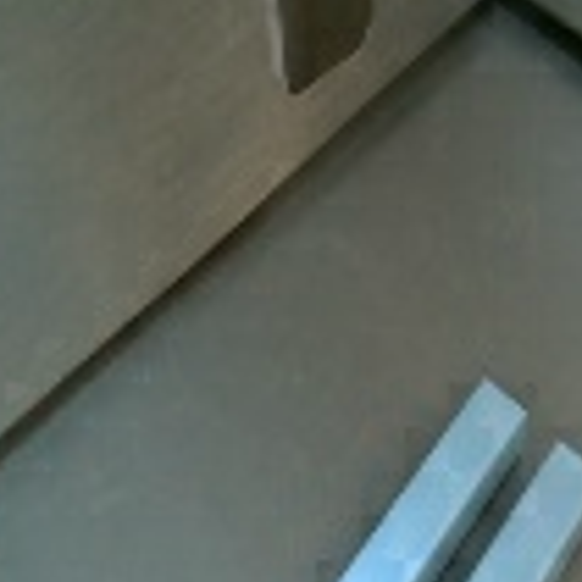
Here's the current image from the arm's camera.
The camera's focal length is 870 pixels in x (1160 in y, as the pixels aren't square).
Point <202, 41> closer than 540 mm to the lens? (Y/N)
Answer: Y
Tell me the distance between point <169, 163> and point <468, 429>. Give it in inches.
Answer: roughly 4.3 in
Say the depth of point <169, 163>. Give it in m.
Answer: Close to 0.272 m.
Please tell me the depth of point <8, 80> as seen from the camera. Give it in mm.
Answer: 254 mm.
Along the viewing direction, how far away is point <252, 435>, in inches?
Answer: It's roughly 9.9 in from the lens.
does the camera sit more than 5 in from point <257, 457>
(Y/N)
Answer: Y
